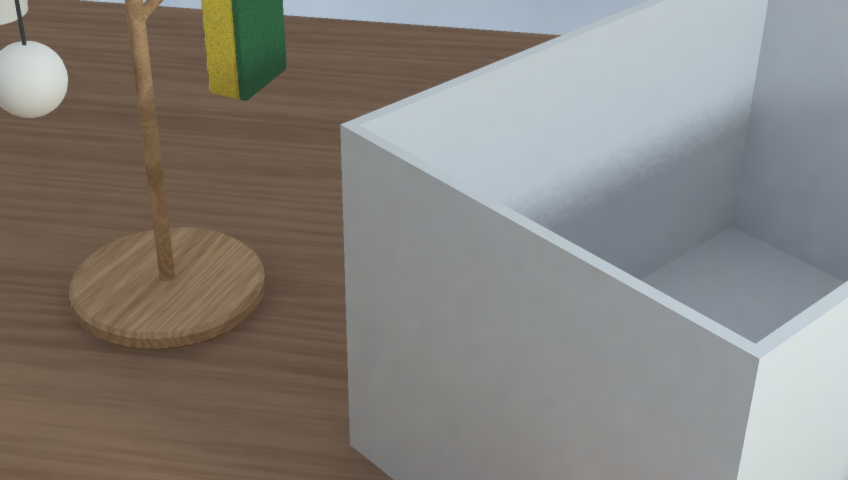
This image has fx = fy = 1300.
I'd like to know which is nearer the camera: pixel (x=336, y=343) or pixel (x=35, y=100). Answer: Pixel (x=35, y=100).
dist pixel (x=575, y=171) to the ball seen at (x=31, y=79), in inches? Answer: Roughly 13.1 inches.
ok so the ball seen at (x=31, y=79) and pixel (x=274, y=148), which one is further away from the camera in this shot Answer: Pixel (x=274, y=148).
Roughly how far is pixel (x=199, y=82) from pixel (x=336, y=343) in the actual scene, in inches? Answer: Roughly 16.5 inches.
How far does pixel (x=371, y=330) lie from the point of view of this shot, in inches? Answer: Roughly 28.5 inches.
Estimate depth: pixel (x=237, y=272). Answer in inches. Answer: Roughly 36.2 inches.
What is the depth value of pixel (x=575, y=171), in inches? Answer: Roughly 32.4 inches.
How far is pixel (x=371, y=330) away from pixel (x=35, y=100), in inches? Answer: Roughly 8.8 inches.
